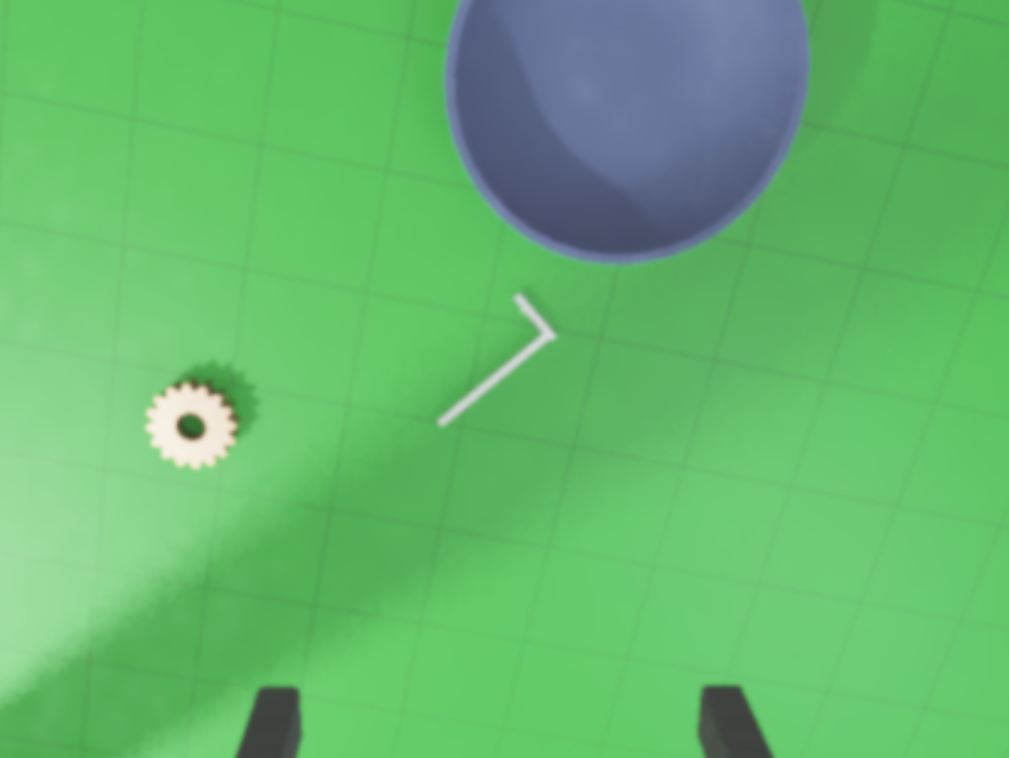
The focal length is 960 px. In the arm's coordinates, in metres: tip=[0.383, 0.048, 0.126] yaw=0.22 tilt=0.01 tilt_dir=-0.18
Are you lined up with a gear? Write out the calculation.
Gear: at (180, 434)
Where the gripper would land: (478, 365)
Offset right in the picture: about -0.101 m
Offset up in the picture: about -0.022 m
Picture right, in the arm's axes = (cos(yaw), sin(yaw)) = (cos(0.22), sin(0.22)) = (0.976, 0.218)
Picture up, in the arm's axes = (-sin(yaw), cos(yaw)) = (-0.218, 0.976)
Move = offset right * picture right + offset up * picture up = -0.101 * (0.976, 0.218) + (-0.022) * (-0.218, 0.976) = (-0.094, -0.043) m
Goal = tip + move = (0.383, 0.048) + (-0.094, -0.043) = (0.289, 0.005) m
Length of the move = sqrt((-0.094)^2 + (-0.043)^2) = 0.103 m
Lined up (within 0.02 m)? 0.103 >= 0.02, so no
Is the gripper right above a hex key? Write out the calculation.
Hex key: at (510, 363)
Where the gripper would land: (478, 365)
Offset right in the picture: about 0.011 m
Offset up in the picture: about 0.002 m
Picture right, in the arm's axes = (cos(yaw), sin(yaw)) = (cos(0.22), sin(0.22)) = (0.976, 0.218)
Picture up, in the arm's axes = (-sin(yaw), cos(yaw)) = (-0.218, 0.976)
Move = offset right * picture right + offset up * picture up = 0.011 * (0.976, 0.218) + 0.002 * (-0.218, 0.976) = (0.010, 0.004) m
Goal = tip + move = (0.383, 0.048) + (0.010, 0.004) = (0.393, 0.052) m
Length of the move = sqrt(0.010^2 + 0.004^2) = 0.011 m
Lined up (within 0.02 m)? 0.011 < 0.02, so yes
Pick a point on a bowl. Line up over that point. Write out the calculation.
Bowl: at (626, 70)
Where the gripper would land: (478, 365)
Offset right in the picture: about 0.045 m
Offset up in the picture: about 0.095 m
Picture right, in the arm's axes = (cos(yaw), sin(yaw)) = (cos(0.22), sin(0.22)) = (0.976, 0.218)
Picture up, in the arm's axes = (-sin(yaw), cos(yaw)) = (-0.218, 0.976)
Move = offset right * picture right + offset up * picture up = 0.045 * (0.976, 0.218) + 0.095 * (-0.218, 0.976) = (0.023, 0.103) m
Goal = tip + move = (0.383, 0.048) + (0.023, 0.103) = (0.406, 0.151) m
Length of the move = sqrt(0.023^2 + 0.103^2) = 0.106 m
Lined up before the move (within 0.02 m)? 0.106 >= 0.02, so no
